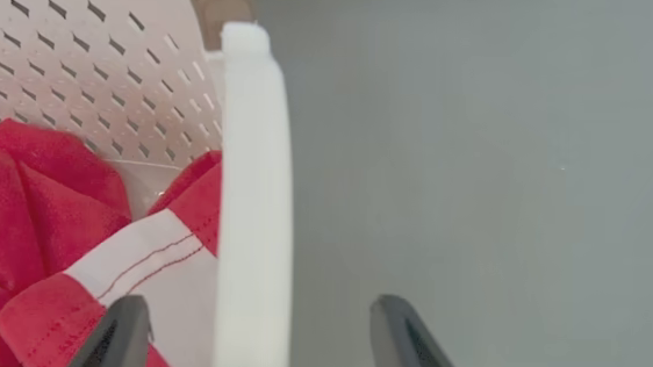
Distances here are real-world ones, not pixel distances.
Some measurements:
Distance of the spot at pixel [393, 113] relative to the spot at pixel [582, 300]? 3.9in
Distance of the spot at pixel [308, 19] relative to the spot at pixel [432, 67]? 2.2in
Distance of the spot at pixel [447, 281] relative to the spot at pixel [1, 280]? 6.1in
